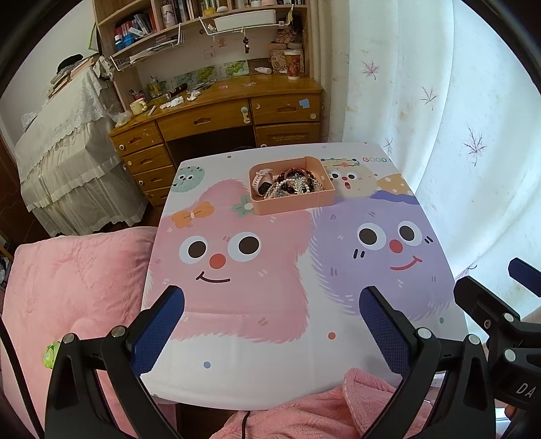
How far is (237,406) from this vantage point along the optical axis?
9.52 inches

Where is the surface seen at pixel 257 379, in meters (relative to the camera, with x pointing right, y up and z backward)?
(-0.019, -0.240, -0.269)

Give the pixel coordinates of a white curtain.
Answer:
(456, 134)

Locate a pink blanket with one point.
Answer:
(67, 287)

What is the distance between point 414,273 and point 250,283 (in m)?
0.327

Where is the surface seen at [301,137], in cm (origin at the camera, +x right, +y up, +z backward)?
(17.0, 48.0, -101.0)

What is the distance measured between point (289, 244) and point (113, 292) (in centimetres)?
58.6

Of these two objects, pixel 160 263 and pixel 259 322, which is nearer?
pixel 259 322

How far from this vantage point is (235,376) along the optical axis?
27.5cm

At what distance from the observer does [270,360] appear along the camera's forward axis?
0.287m

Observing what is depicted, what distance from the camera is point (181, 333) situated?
321 mm

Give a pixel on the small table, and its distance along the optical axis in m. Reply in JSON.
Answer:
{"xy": [271, 371], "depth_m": 0.276}

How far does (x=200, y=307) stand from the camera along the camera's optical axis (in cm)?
35.0

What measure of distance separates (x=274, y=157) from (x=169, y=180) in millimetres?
897

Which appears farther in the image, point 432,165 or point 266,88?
point 266,88

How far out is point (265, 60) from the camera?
1038 mm

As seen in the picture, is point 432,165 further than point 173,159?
No

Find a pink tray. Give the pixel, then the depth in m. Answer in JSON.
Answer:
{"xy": [293, 202], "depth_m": 0.438}

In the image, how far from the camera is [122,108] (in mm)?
936

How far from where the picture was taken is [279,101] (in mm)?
839

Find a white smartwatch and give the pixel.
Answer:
(263, 181)

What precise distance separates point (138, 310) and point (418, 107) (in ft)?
3.168
